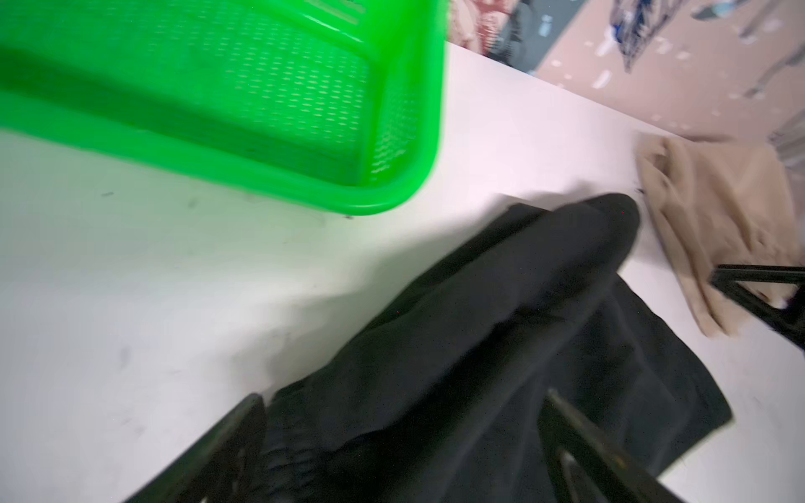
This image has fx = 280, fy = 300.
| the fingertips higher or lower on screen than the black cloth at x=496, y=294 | lower |
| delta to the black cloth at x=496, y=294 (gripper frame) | right: 8.1 centimeters / down: 5.0 centimeters / forward: 12.8 centimeters |
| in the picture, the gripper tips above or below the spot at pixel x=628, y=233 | below |
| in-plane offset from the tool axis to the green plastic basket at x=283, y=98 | left: 10.7 centimeters / up: 8.4 centimeters |
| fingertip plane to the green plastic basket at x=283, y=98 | 23.7 centimeters |
